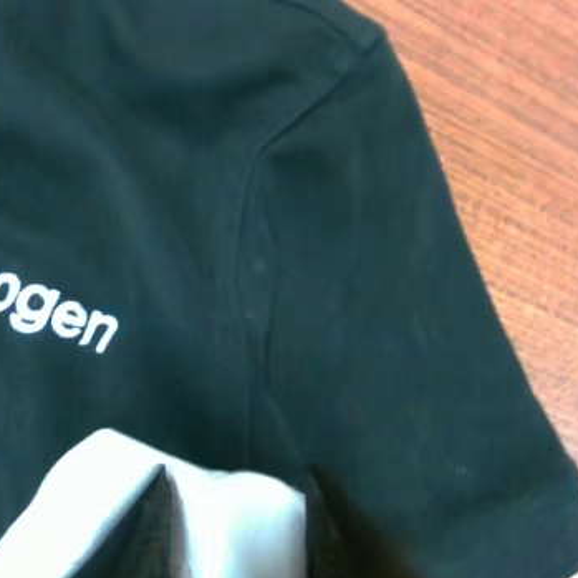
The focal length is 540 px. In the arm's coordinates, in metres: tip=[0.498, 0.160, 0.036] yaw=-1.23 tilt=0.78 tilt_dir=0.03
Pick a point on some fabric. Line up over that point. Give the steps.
Fabric: pixel (85, 221)
Spot straight below the gripper: (192, 479)
Error right in the picture ~ -0.031 m
Error up in the picture ~ 0.060 m
Picture right, in the arm's axes = (cos(yaw), sin(yaw)) = (cos(-1.23), sin(-1.23)) = (0.334, -0.942)
Picture up, in the arm's axes = (-sin(yaw), cos(yaw)) = (0.942, 0.334)
Move = error right * picture right + error up * picture up = -0.031 * (0.334, -0.942) + 0.060 * (0.942, 0.334) = (0.046, 0.049) m
New position = tip + move = (0.498, 0.160) + (0.046, 0.049) = (0.544, 0.209) m
Distance to move = sqrt(0.046**2 + 0.049**2) = 0.067 m
Lined up before moving (within 0.02 m)? 0.067 >= 0.02, so no
